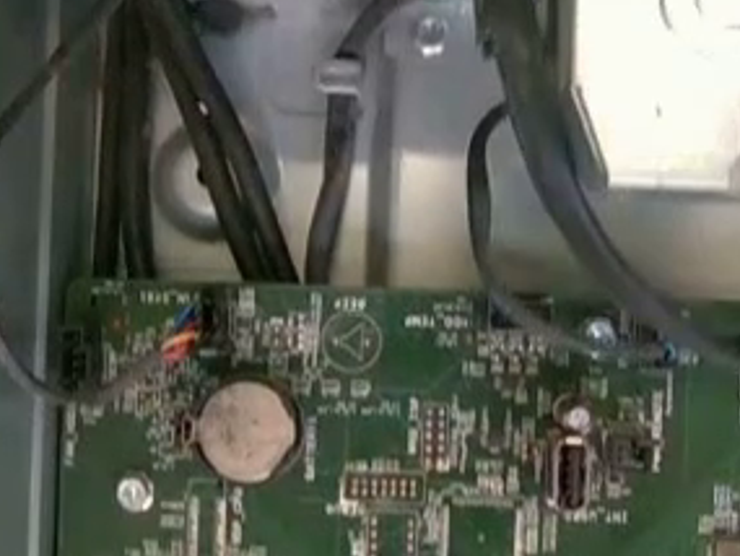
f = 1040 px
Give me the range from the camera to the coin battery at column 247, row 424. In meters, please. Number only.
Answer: 0.207
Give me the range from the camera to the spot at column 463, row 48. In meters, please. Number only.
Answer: 0.229
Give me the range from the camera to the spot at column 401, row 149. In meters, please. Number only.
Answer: 0.229
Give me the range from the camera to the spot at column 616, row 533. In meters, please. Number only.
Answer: 0.206
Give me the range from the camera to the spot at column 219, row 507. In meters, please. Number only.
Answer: 0.212
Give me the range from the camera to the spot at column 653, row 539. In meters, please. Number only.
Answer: 0.206
